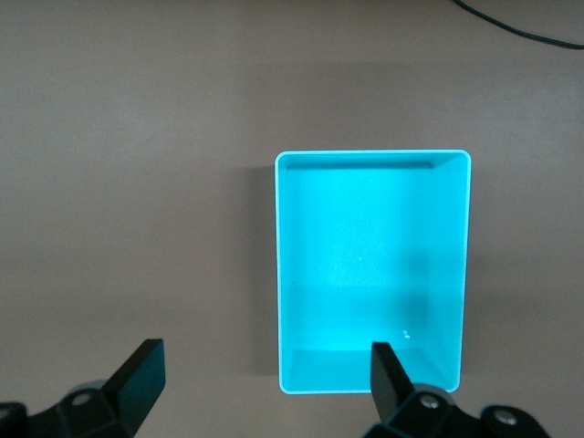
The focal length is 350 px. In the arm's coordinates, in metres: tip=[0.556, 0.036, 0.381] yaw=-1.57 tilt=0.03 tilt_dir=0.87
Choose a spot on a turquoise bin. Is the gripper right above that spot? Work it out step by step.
Turquoise bin: at (371, 223)
Spot straight below the gripper: (290, 235)
Error right in the picture: about 0.124 m
Error up in the picture: about 0.017 m
Picture right, in the arm's axes = (cos(yaw), sin(yaw)) = (cos(-1.57), sin(-1.57)) = (0.001, -1.000)
Picture up, in the arm's axes = (-sin(yaw), cos(yaw)) = (1.000, 0.001)
Move = error right * picture right + error up * picture up = 0.124 * (0.001, -1.000) + 0.017 * (1.000, 0.001) = (0.017, -0.124) m
Target = tip + move = (0.556, 0.036) + (0.017, -0.124) = (0.573, -0.088) m
Distance to move = sqrt(0.017^2 + (-0.124)^2) = 0.125 m
Lined up (within 0.02 m)? 0.125 >= 0.02, so no
